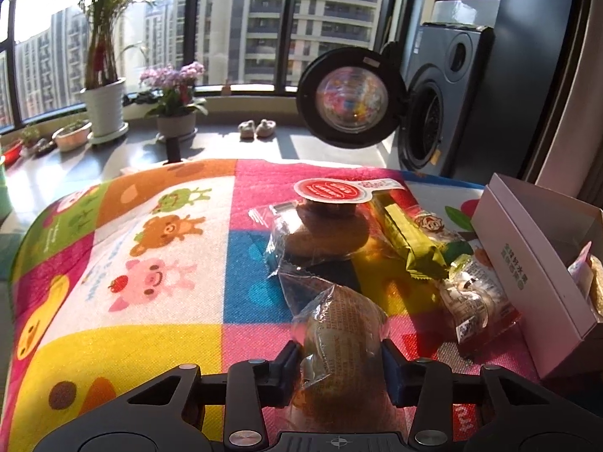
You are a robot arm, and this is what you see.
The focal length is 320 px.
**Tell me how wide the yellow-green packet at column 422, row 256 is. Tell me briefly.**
2.4 centimetres

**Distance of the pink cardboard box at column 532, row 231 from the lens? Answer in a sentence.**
The pink cardboard box at column 532, row 231 sits about 22.1 centimetres away.

